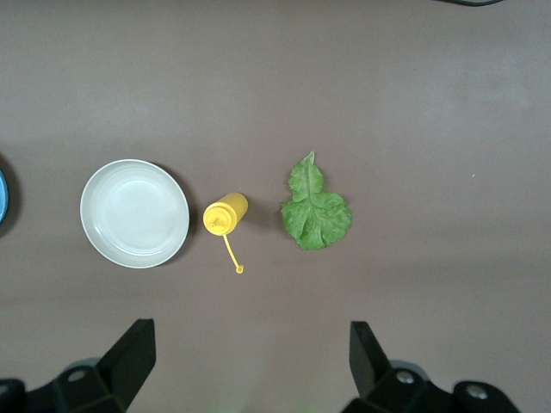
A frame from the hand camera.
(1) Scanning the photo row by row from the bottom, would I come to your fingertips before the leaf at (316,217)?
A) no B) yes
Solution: B
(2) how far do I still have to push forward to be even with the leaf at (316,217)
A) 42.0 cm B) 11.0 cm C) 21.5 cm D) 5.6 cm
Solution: A
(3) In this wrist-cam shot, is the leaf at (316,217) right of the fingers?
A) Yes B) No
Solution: A
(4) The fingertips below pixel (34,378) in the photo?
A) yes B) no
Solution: B
